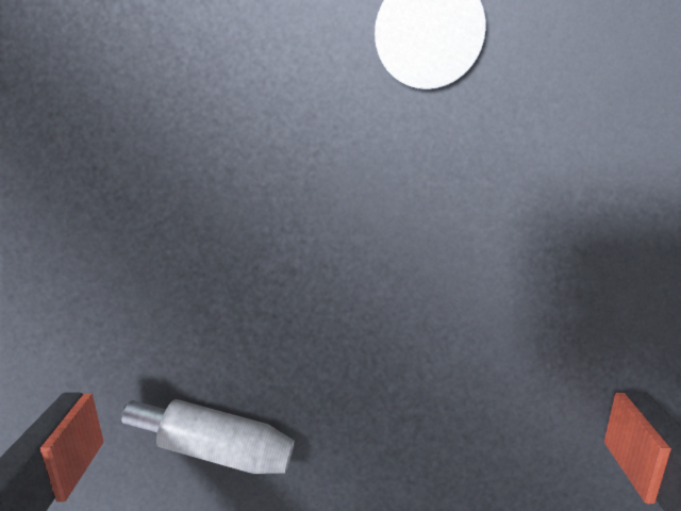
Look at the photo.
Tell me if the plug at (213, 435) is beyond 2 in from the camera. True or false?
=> true
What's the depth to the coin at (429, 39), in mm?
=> 90
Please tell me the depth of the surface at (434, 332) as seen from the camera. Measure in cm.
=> 10.7
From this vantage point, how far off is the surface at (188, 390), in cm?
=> 12.0
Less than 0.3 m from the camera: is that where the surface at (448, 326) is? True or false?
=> true
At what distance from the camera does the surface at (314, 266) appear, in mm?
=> 107
